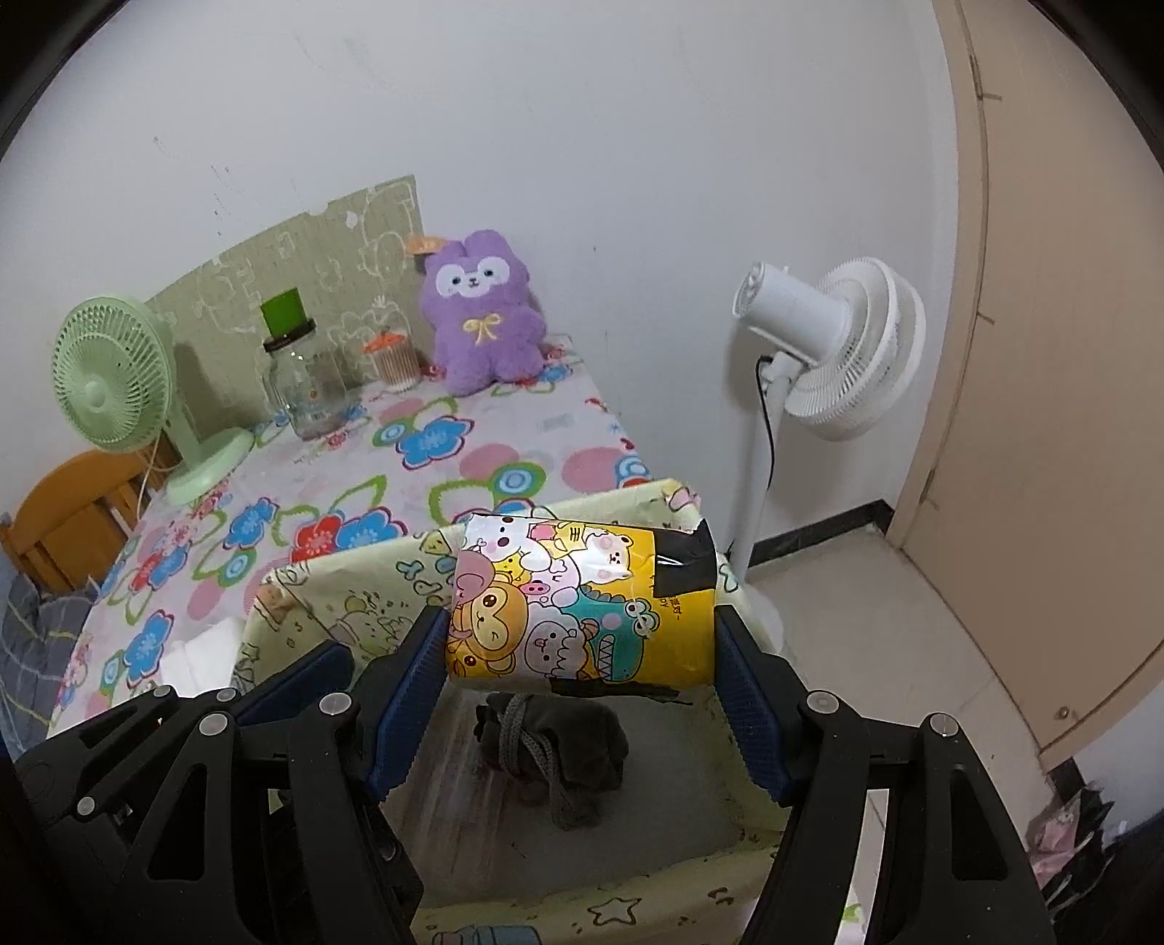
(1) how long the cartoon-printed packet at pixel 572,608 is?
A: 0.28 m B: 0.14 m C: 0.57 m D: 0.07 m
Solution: D
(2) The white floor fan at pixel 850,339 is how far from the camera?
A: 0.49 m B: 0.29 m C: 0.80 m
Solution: A
